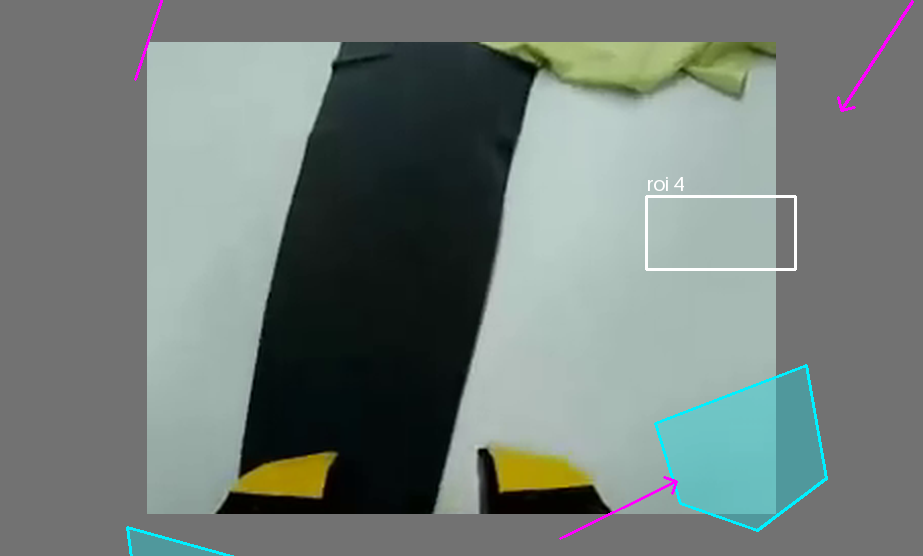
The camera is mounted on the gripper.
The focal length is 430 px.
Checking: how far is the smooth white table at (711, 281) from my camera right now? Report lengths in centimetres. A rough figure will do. 18
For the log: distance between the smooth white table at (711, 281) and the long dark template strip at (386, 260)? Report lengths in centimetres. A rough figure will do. 16
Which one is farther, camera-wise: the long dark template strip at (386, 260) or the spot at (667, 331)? long dark template strip at (386, 260)
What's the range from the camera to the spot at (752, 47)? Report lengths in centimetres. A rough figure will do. 23
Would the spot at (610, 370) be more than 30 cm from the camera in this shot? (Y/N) N.
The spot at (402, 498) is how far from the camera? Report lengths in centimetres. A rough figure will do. 16
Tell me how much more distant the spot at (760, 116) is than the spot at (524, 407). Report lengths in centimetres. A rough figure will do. 4
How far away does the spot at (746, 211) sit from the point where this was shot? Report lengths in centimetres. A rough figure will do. 19
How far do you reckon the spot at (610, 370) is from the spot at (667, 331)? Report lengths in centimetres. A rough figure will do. 3
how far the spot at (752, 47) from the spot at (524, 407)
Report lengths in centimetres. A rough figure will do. 29
